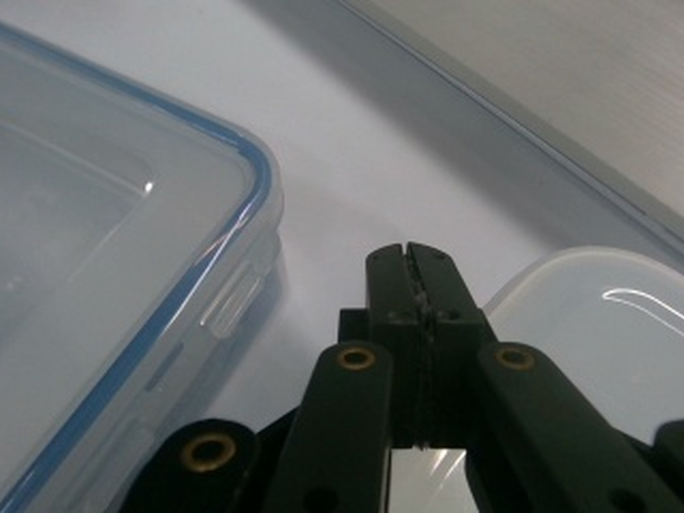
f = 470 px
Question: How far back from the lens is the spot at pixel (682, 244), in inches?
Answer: 7.1

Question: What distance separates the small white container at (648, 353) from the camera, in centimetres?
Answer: 16.4

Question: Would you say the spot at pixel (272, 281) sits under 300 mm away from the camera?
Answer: Yes

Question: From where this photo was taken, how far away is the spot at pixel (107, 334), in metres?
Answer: 0.175

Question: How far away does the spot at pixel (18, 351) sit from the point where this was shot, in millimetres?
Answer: 173

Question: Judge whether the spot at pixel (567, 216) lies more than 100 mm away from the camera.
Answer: Yes

